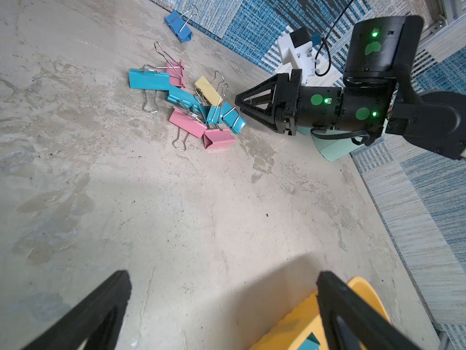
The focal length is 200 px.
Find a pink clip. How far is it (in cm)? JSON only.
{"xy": [218, 138], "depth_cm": 29.3}
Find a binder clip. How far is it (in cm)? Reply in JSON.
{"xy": [173, 20], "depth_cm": 36.2}
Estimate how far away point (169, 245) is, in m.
0.203
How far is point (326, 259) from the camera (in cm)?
35.2
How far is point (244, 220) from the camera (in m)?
0.277
